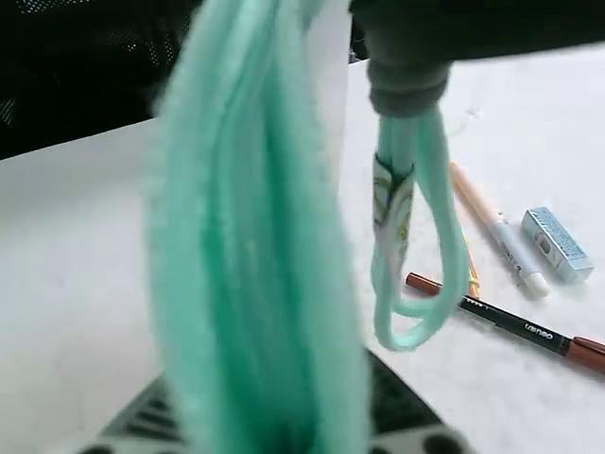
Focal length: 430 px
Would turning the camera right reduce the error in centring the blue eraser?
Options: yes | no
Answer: yes
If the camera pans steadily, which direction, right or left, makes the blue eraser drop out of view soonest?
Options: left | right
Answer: left
